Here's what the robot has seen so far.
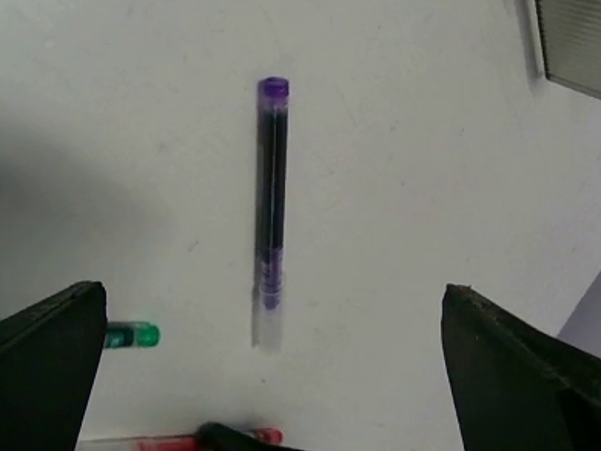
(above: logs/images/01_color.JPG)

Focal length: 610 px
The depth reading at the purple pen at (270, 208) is 25.9 cm.
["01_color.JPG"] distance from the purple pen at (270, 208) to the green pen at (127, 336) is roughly 7.8 cm
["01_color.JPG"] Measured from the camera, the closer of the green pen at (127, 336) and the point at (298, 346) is the green pen at (127, 336).
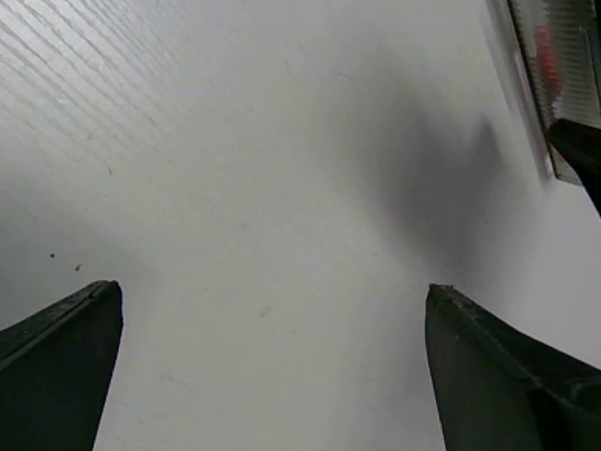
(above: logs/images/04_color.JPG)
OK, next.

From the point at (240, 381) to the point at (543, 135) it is 27.4 cm.
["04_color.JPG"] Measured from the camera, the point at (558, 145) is 33.6 cm away.
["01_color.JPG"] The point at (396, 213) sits 34.7 cm from the camera.
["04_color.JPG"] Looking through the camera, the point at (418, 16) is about 30.2 cm away.
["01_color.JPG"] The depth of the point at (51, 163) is 18.6 cm.
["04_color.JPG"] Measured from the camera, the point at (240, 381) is 29.2 cm away.
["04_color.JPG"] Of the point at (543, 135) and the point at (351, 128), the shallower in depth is the point at (351, 128).
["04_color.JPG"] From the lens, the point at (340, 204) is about 30.4 cm away.
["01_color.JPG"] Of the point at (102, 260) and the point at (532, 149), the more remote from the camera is the point at (532, 149).
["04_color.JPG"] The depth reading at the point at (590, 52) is 33.0 cm.
